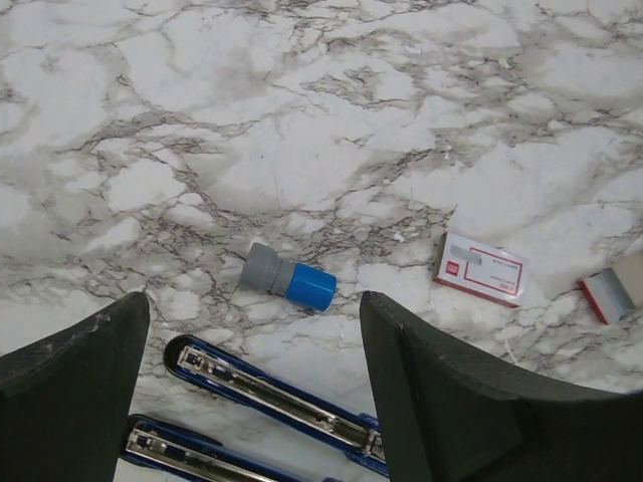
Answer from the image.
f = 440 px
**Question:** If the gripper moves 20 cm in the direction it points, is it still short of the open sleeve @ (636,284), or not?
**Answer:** no

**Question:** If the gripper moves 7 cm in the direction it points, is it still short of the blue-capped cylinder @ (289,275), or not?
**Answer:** yes

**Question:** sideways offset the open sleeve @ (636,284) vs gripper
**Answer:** right 30 cm

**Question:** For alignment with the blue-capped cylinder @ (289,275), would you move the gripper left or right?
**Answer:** right

